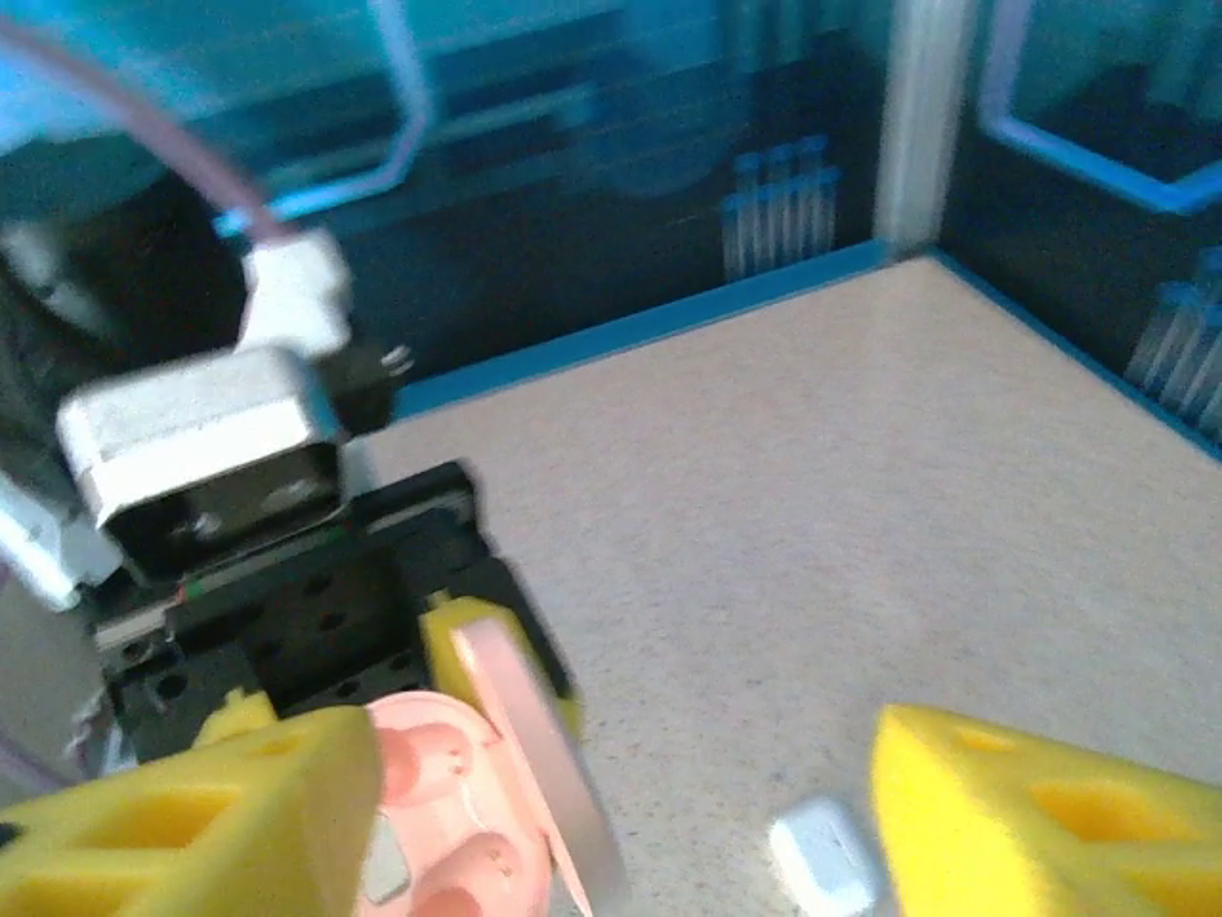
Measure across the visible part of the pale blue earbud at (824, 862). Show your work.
Physical size ≈ 5.2 cm
Edges: (784, 885), (868, 839)
Size in pixels = sqrt((868 - 784)^2 + (885 - 839)^2) = 96 px
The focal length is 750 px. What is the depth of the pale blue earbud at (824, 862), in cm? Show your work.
Depth = focal length * physical size / size in pixels = 750 * 5.2 / 96 = 40.6 cm
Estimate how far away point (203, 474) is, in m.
0.124
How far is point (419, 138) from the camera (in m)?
0.664
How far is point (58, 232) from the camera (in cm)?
17.7
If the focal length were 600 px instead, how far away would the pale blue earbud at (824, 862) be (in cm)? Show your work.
Depth = focal length * physical size / size in pixels = 600 * 5.2 / 96 = 32.5 cm
